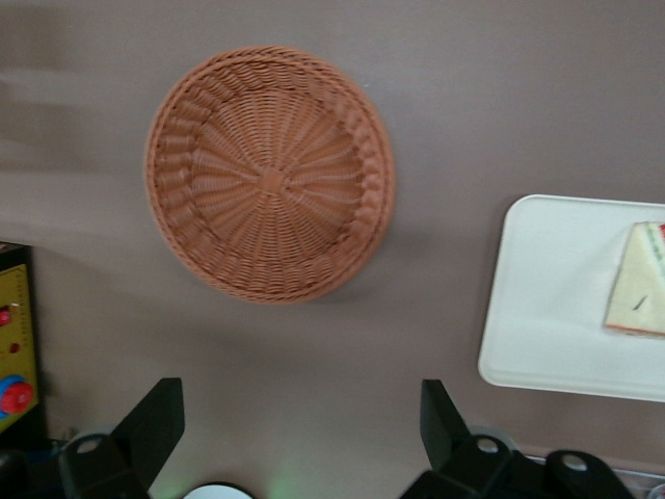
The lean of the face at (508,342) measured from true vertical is 90 degrees.
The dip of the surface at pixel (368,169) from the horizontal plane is 55 degrees.
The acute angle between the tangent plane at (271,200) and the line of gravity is 88 degrees.
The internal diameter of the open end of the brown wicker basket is 10.7 in.
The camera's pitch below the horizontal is 74 degrees.
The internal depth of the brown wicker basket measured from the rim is 1.8 in.
